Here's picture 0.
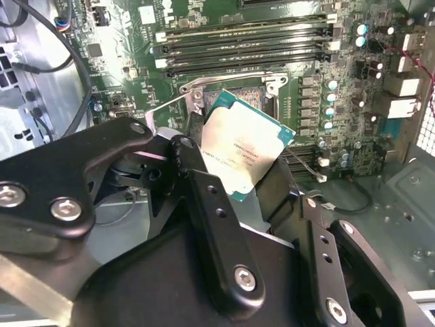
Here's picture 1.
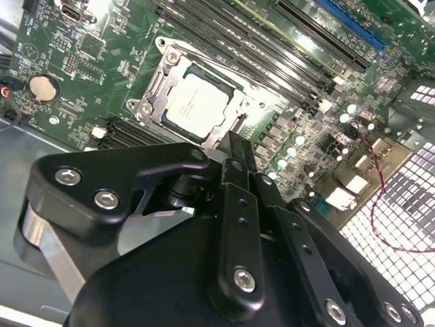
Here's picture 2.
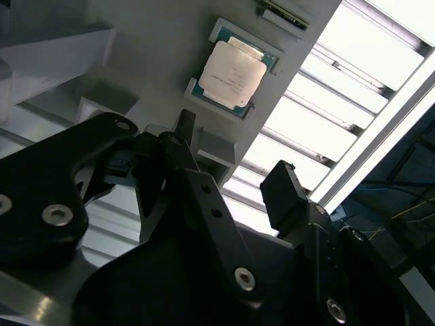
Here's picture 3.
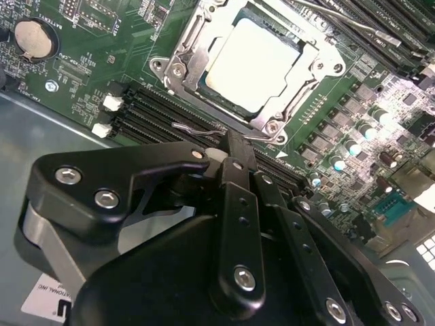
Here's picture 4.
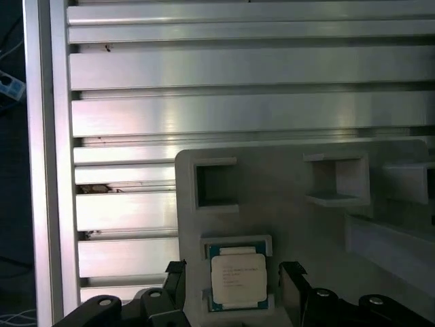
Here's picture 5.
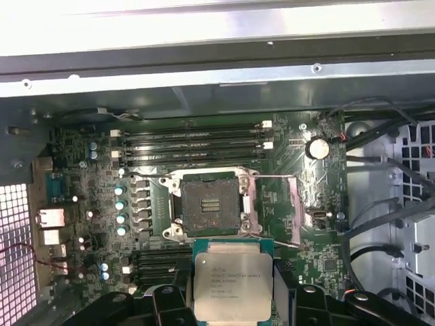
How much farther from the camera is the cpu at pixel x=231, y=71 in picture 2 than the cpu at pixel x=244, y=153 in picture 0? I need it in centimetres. 6.1 cm
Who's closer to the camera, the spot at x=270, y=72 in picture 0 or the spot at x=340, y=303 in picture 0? The spot at x=340, y=303 in picture 0
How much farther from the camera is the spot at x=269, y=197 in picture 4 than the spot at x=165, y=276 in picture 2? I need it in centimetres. 16.0 cm
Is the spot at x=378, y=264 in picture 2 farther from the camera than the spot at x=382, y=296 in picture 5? No
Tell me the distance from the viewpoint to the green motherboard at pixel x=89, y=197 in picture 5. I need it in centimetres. 28.0 cm
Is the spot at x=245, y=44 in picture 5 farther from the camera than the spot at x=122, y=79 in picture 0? No
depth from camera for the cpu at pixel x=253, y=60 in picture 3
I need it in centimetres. 15.5 cm
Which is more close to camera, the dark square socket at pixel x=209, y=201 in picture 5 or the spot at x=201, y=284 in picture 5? The spot at x=201, y=284 in picture 5
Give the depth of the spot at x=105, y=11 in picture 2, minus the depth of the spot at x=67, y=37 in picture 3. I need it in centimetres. 4.1 cm
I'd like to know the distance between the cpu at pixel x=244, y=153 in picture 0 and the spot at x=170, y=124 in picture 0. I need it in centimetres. 15.2 cm
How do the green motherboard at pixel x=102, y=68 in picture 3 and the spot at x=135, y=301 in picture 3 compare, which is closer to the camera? The spot at x=135, y=301 in picture 3
